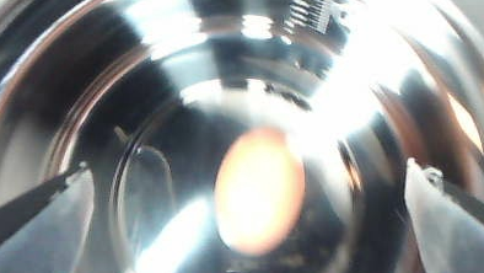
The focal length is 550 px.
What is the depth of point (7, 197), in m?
0.246
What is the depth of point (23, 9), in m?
0.223
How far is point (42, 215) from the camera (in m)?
0.100
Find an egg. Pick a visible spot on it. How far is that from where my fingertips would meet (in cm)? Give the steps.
Where the fingertips would meet: at (259, 179), depth ≈ 13.4 cm
Egg: at (259, 191), depth ≈ 27.5 cm
Forward = object depth - fingertip depth = 27.5 - 13.4 = 14.1 cm
Right of the fingertips ≈ 0.0 cm
Down from the fingertips ≈ 3.3 cm
Total distance = sqrt(forward^2 + right^2 + down^2) = sqrt(14.1^2 + 0.0^2 + 3.3^2) = 14.5 cm
